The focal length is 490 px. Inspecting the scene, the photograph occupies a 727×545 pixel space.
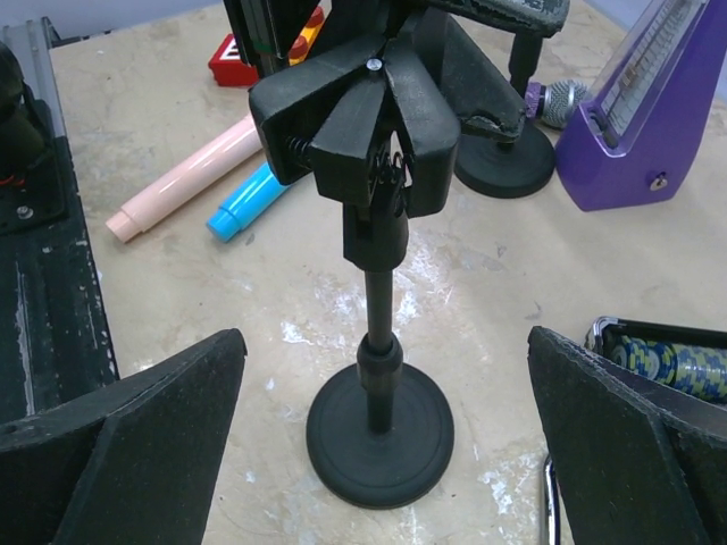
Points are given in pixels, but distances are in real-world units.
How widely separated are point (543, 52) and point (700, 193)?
27.1 centimetres

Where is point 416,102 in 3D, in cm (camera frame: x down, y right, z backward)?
(-4.3, 1.4, -12.5)

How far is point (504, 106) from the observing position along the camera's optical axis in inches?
6.22

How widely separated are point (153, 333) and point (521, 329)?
0.313 metres

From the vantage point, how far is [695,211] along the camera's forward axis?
0.470 meters

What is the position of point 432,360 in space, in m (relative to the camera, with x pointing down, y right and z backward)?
(0.072, 0.057, -0.400)

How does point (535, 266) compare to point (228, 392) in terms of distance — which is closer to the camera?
point (228, 392)

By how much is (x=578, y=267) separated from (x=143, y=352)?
1.272 feet

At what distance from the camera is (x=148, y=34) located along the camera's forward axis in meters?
0.688

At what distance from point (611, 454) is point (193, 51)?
70.7 centimetres

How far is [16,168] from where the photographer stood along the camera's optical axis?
1.697 feet

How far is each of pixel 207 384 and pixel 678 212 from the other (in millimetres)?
503

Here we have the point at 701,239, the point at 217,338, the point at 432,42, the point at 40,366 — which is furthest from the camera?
the point at 701,239

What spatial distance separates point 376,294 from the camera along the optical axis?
20.4 centimetres

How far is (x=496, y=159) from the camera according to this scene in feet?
1.641

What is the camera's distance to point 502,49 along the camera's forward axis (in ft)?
2.071

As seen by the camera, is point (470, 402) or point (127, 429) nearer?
point (127, 429)

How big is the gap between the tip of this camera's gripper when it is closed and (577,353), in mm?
57

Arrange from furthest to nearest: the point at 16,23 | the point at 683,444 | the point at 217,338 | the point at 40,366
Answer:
the point at 16,23 → the point at 40,366 → the point at 217,338 → the point at 683,444

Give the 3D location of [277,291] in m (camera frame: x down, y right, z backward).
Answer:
(0.017, -0.076, -0.446)

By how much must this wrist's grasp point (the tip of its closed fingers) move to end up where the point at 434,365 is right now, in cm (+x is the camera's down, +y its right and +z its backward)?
(4.7, 5.2, -24.9)

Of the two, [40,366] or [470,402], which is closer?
[470,402]

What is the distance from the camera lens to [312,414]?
370 millimetres

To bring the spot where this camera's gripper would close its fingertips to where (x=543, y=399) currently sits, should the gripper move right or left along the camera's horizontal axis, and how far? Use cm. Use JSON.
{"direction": "right", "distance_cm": 4.4}

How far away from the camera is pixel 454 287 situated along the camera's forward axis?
1.433 feet

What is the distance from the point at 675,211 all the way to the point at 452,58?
41.4cm

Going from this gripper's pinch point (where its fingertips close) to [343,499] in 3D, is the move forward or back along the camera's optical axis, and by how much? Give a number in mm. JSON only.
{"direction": "forward", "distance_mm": 195}
